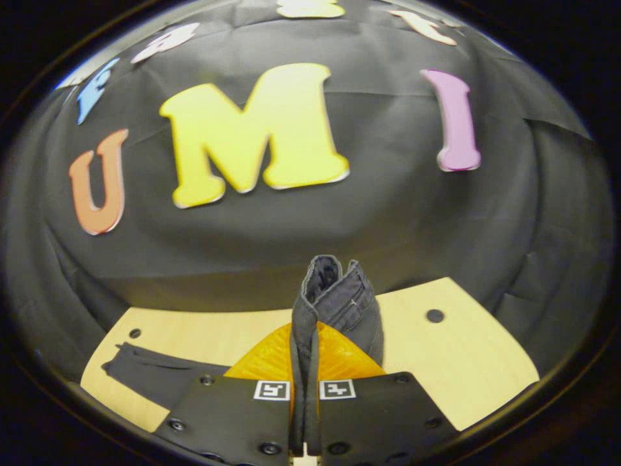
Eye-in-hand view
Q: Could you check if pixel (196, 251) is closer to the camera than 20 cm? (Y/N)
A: N
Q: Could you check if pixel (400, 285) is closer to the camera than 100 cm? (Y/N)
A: Y
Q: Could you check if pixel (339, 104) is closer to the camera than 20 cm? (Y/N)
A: N
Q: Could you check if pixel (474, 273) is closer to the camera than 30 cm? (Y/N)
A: N
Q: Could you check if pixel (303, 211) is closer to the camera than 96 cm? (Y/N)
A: Y
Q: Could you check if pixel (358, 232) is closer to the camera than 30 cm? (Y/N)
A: N
